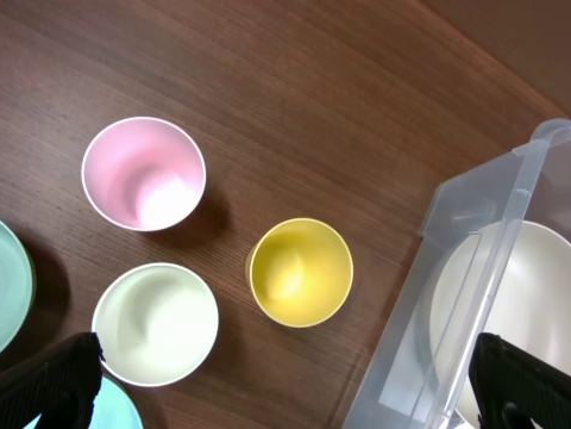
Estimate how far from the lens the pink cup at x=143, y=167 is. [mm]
325 millimetres from the camera.
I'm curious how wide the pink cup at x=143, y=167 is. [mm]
Maybe 77 millimetres.
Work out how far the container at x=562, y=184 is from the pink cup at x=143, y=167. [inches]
Roughly 14.0 inches in a straight line.
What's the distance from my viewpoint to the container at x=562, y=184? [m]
It's roughly 0.327 metres from the lens.
